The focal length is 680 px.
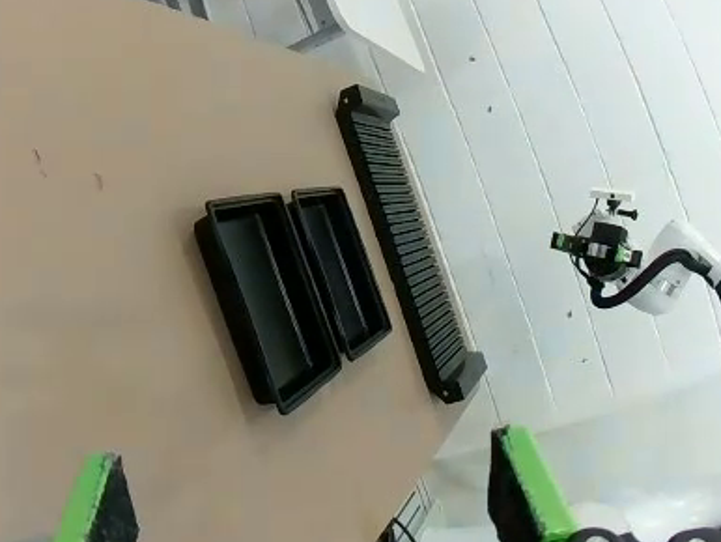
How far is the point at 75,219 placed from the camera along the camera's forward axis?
433 mm

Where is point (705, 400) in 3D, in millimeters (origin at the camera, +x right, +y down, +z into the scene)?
(1095, 417, 1919)

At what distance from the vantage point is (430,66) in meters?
2.11

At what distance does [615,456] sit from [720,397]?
397 mm

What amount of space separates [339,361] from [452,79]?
5.302 ft

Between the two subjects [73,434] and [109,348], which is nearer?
[73,434]

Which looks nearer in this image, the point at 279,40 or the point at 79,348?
the point at 79,348

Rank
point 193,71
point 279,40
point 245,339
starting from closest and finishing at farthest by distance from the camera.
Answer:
point 245,339 → point 193,71 → point 279,40

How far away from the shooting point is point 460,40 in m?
2.06

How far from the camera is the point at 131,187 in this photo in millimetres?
499

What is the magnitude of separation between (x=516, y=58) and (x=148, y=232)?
1754 mm

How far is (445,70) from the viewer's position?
209.2cm

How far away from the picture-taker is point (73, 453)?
0.37m

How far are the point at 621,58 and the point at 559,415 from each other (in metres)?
1.15

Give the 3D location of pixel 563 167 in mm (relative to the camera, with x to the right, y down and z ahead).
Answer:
(629, -316, 1999)

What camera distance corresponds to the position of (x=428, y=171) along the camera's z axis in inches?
85.27

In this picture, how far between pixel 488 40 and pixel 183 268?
5.737ft

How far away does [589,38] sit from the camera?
1904 mm

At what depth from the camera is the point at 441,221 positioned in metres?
2.17

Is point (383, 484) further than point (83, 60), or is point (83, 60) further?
point (383, 484)

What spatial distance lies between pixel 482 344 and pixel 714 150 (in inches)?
38.10

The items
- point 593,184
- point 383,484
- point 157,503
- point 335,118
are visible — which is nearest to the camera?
point 157,503

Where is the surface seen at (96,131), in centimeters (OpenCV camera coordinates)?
(-20.1, -10.6, 47.8)
